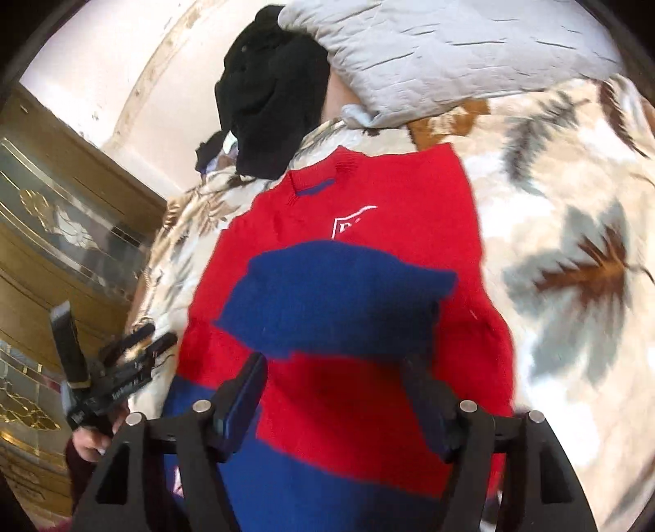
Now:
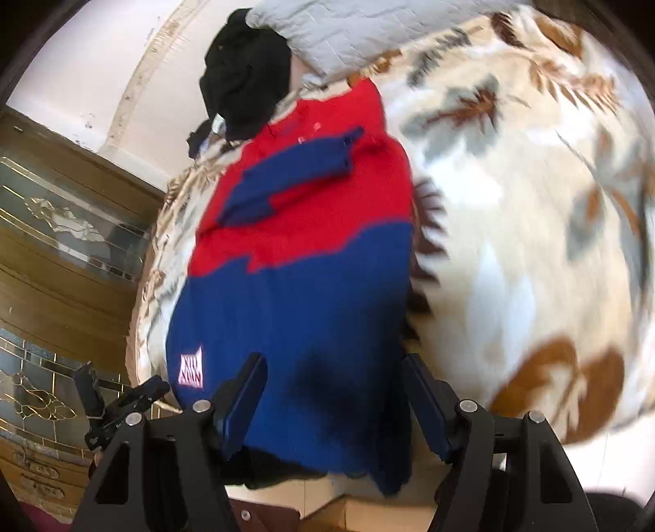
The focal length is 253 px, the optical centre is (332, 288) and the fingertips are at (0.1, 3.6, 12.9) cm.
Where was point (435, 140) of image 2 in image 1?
[552, 331]
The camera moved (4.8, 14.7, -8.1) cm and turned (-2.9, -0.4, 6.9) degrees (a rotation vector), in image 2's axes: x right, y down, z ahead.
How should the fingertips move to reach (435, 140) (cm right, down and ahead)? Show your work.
Same point in image 1: (552, 331)
Lens distortion: too large to triangulate
Estimated depth ≈ 19.6 cm
Right of the camera ≈ 9.9 cm
Down from the camera ≈ -14.1 cm
From the fingertips = (right, down, depth) − fingertips = (9.9, -14.1, 19.6) − (0.1, 3.6, 12.9) = (9.8, -17.7, 6.7) cm
Between the fingers? no
